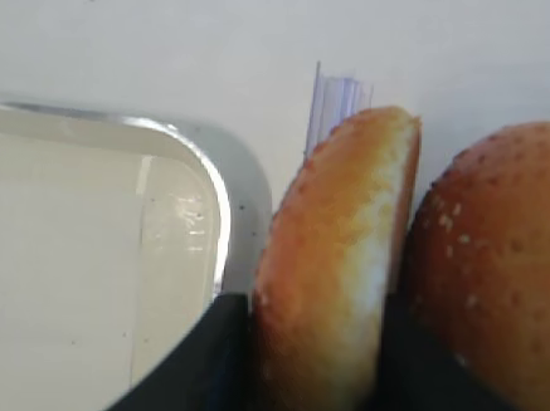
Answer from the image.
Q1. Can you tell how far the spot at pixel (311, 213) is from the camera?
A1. 105 mm.

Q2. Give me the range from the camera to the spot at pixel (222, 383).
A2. 90 mm.

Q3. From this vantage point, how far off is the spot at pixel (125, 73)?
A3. 212 mm.

